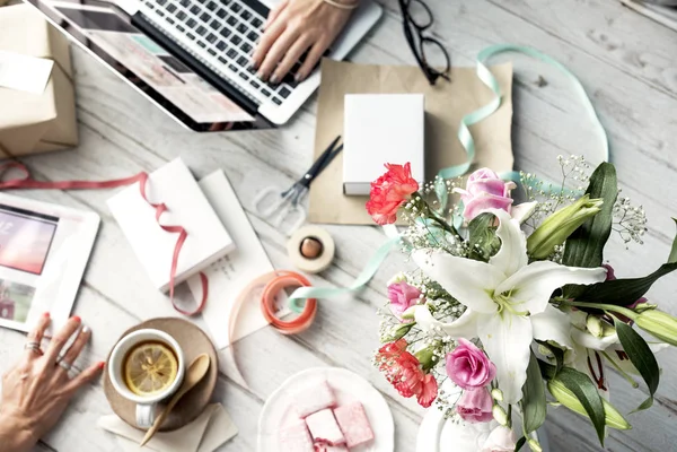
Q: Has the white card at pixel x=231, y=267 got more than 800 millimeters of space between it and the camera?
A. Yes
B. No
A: A.
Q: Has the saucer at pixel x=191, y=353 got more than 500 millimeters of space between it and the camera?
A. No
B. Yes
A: B.
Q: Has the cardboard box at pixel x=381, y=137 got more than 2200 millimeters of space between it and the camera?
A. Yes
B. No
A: B.
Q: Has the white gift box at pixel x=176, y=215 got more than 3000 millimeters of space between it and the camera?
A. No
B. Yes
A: A.
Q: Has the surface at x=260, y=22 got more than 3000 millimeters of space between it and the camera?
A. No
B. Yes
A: A.
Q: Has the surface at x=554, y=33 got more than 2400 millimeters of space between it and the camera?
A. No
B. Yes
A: A.
